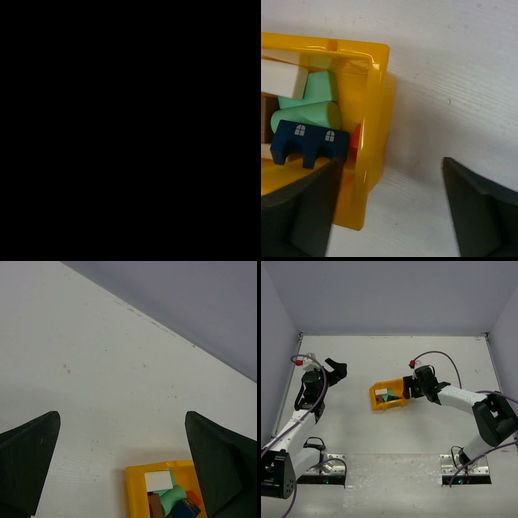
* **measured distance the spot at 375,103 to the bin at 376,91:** 0.7 centimetres
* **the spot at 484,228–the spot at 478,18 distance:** 15.8 centimetres
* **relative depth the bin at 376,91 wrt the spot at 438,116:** -6.3 centimetres
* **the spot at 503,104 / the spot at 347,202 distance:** 14.5 centimetres
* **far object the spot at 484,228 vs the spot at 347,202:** the spot at 347,202
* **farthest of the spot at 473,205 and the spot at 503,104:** the spot at 503,104
